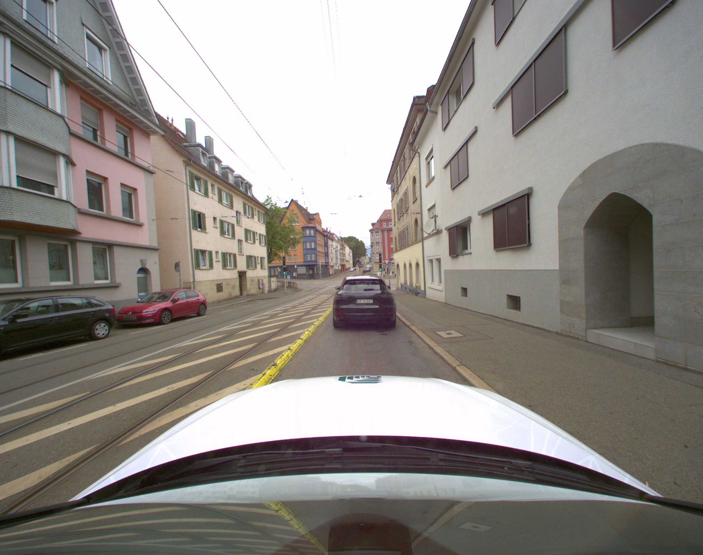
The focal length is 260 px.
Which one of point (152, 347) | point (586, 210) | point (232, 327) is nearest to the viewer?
point (586, 210)

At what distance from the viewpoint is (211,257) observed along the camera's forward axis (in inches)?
854

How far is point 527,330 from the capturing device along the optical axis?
6176 mm

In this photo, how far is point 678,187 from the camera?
3429mm

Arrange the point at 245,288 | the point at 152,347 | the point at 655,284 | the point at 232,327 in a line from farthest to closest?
the point at 245,288
the point at 232,327
the point at 152,347
the point at 655,284

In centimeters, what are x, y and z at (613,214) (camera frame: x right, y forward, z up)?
(471, 481, 112)

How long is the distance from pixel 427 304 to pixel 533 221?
24.5 feet

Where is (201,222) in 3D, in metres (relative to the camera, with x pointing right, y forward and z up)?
(-12.22, 20.80, 4.14)

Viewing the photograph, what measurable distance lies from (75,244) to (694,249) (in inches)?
723

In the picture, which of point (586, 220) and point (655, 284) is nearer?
point (655, 284)

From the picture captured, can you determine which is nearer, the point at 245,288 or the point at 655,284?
the point at 655,284

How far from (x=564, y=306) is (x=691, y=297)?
2.10m

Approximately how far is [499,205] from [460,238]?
3.84 meters

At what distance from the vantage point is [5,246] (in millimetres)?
9551

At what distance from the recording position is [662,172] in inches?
142

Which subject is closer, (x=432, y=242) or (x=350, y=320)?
(x=350, y=320)

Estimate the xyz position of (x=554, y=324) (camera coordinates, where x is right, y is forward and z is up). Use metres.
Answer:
(4.34, 5.77, -1.05)

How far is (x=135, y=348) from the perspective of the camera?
656 cm

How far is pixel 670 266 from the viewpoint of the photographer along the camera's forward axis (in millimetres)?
3572

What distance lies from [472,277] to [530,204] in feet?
12.7

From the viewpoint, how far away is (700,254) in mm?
3273

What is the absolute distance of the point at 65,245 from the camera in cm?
1143

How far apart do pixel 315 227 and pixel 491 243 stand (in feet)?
220
